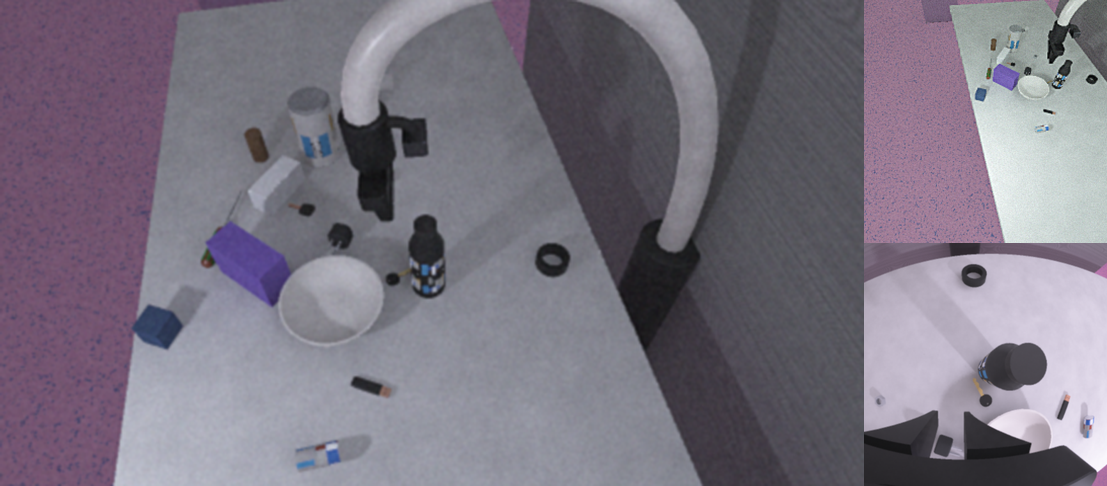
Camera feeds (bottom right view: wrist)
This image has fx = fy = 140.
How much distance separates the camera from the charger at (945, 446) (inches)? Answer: about 7.1 inches
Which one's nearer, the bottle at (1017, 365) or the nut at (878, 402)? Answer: the bottle
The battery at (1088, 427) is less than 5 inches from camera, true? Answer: no
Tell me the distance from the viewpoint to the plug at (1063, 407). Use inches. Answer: about 9.6 inches
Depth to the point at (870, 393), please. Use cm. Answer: about 19.7 centimetres
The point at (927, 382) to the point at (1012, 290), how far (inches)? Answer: about 9.4 inches
